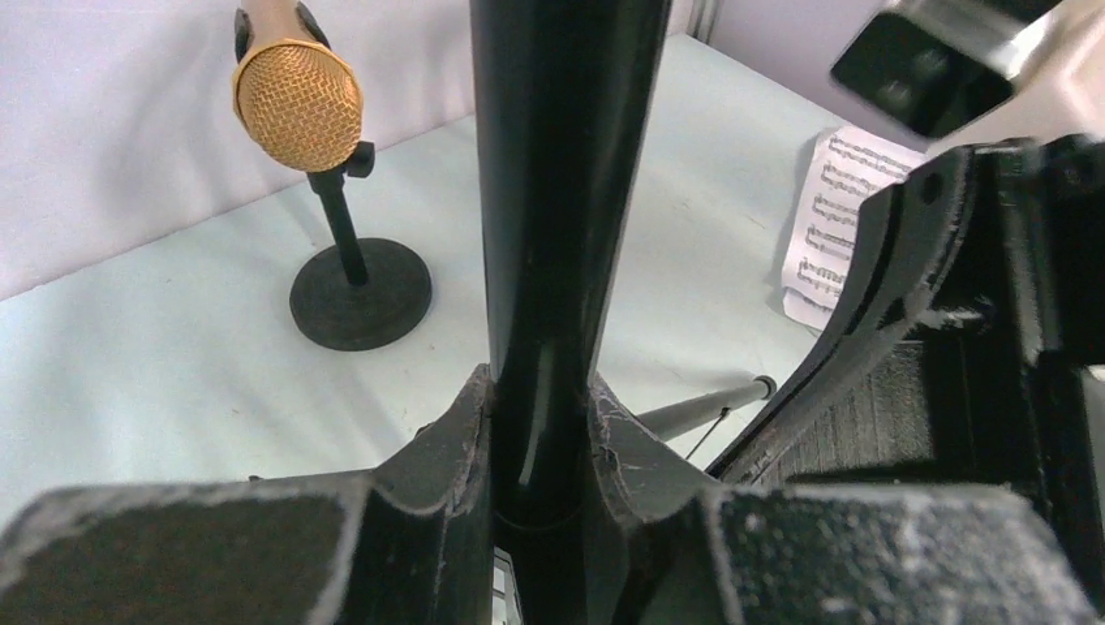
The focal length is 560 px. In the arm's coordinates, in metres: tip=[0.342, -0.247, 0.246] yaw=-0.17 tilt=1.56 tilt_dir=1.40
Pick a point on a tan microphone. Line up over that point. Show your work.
Tan microphone: pixel (293, 83)
Where the gripper would land: (530, 596)
Offset right in the picture ≈ -0.099 m
Offset up in the picture ≈ 0.121 m
Picture right, in the arm's axes = (cos(yaw), sin(yaw)) = (cos(-0.17), sin(-0.17)) = (0.986, -0.169)
Picture up, in the arm's axes = (-sin(yaw), cos(yaw)) = (0.169, 0.986)
Move = offset right × picture right + offset up × picture up = -0.099 × (0.986, -0.169) + 0.121 × (0.169, 0.986) = (-0.077, 0.136) m
New position = tip + move = (0.342, -0.247) + (-0.077, 0.136) = (0.265, -0.111) m
Length of the move = √((-0.077)² + 0.136²) = 0.156 m
Lined up to begin with (within 0.02 m)? 0.156 ≥ 0.02, so no
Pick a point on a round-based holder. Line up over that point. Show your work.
Round-based holder: pixel (355, 318)
Where the gripper would land: (530, 596)
Offset right in the picture ≈ -0.143 m
Offset up in the picture ≈ 0.193 m
Picture right, in the arm's axes = (cos(yaw), sin(yaw)) = (cos(-0.17), sin(-0.17)) = (0.986, -0.169)
Picture up, in the arm's axes = (-sin(yaw), cos(yaw)) = (0.169, 0.986)
Move = offset right × picture right + offset up × picture up = -0.143 × (0.986, -0.169) + 0.193 × (0.169, 0.986) = (-0.108, 0.214) m
New position = tip + move = (0.342, -0.247) + (-0.108, 0.214) = (0.234, -0.033) m
Length of the move = √((-0.108)² + 0.214²) = 0.240 m
Lined up to begin with (within 0.02 m)? 0.240 ≥ 0.02, so no
